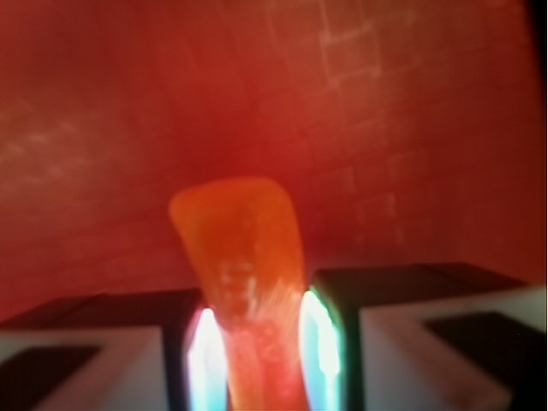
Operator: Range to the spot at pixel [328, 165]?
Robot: 6.7 centimeters
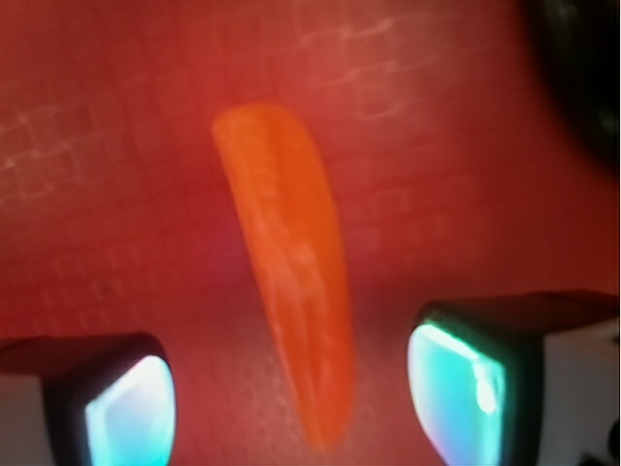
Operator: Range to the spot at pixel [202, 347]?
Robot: 9.1 centimeters
